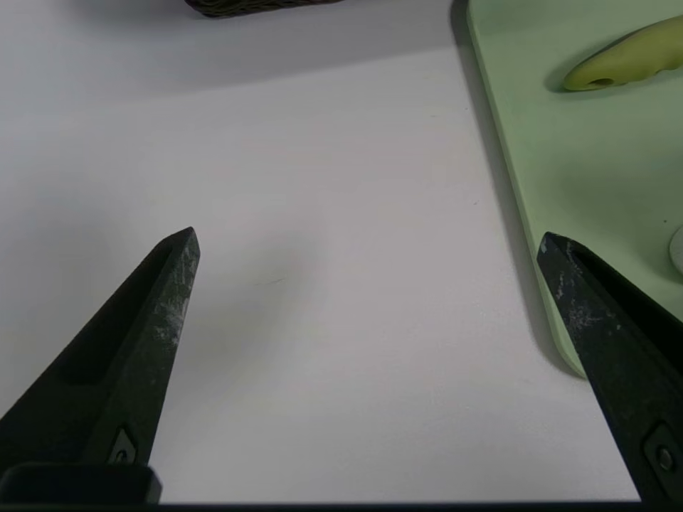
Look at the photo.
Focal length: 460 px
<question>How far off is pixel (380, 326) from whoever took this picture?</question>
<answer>26.1 cm.</answer>
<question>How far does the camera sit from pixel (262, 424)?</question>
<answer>24.9 cm.</answer>
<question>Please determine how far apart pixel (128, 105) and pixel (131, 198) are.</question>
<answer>6.3 cm.</answer>
